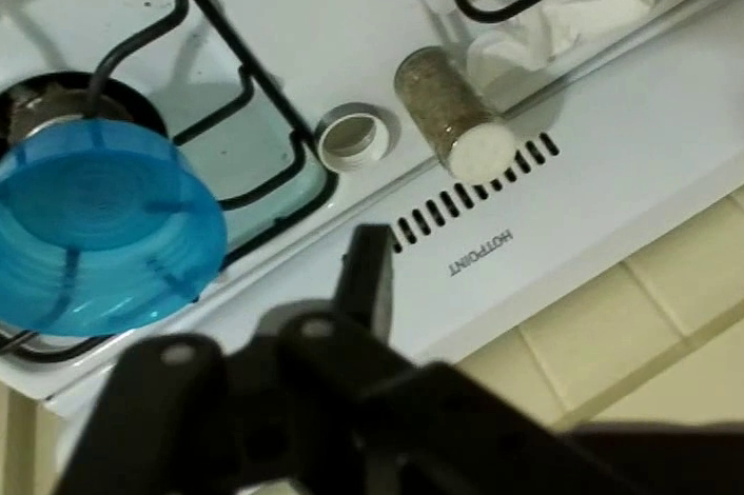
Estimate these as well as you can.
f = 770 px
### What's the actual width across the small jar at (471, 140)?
Best guess: 3.8 cm.

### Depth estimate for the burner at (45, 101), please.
I'd say 43.0 cm.

